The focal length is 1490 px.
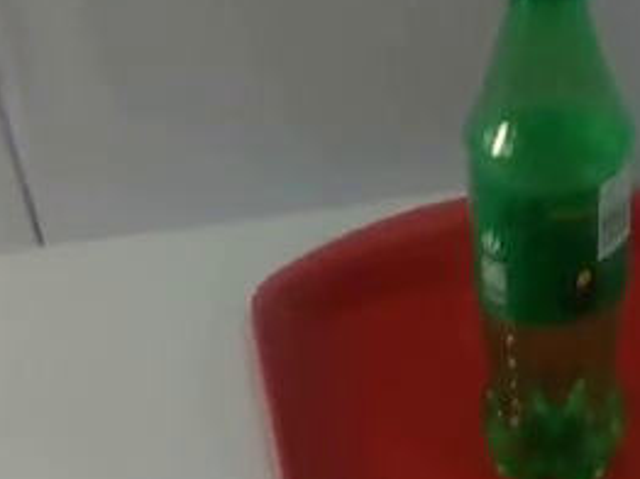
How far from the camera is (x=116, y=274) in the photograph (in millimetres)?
765

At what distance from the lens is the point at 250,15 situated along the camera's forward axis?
0.73 meters

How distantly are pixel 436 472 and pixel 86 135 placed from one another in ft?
0.84

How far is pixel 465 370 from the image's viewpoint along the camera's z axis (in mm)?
676

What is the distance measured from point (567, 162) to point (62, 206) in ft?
1.12

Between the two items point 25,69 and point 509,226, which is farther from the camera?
point 25,69

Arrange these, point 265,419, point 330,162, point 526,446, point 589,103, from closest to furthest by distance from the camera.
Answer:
1. point 589,103
2. point 526,446
3. point 265,419
4. point 330,162

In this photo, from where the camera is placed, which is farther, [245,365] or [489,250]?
[245,365]

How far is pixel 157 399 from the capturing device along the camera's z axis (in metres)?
0.68

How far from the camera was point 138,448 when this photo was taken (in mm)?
656

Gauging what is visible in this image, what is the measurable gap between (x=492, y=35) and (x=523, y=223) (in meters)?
0.24

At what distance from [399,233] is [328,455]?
0.14 m

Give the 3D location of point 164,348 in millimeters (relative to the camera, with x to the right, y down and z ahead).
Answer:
(-72, 51, 713)

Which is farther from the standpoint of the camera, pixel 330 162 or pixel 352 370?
pixel 330 162

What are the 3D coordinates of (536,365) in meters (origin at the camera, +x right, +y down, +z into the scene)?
(0.082, 0.048, 0.567)

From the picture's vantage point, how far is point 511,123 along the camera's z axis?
51.6 centimetres

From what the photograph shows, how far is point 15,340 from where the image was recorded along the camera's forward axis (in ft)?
2.39

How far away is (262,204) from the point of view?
0.79 m

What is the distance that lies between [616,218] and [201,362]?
0.24 metres

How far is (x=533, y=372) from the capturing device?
0.57 metres

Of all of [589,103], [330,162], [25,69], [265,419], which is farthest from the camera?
[330,162]

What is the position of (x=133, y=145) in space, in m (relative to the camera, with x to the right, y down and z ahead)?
(-0.091, -0.046, 0.762)

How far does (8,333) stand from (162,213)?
0.10 meters
